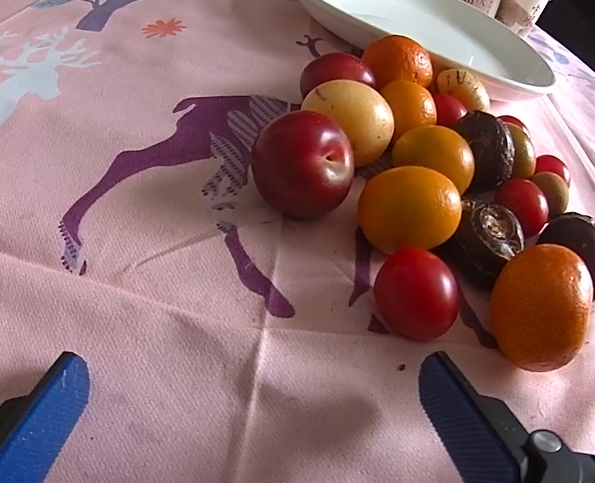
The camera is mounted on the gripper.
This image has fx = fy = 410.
The estimated depth of the surface at (45, 363) from the camera is 4.1 inches.
Of the two, the surface at (39, 214) and the surface at (385, 97), the farther is the surface at (385, 97).
For the surface at (178, 293) versus the surface at (180, 452), the deeper object is the surface at (178, 293).
The vector from the surface at (180, 452) to the surface at (45, 363) has a length of 2.0 inches.
Seen from the camera, the surface at (278, 449) lies at a depth of 4.2 inches.
The estimated distance from the surface at (39, 214) to the surface at (278, 449) is 5.0 inches.
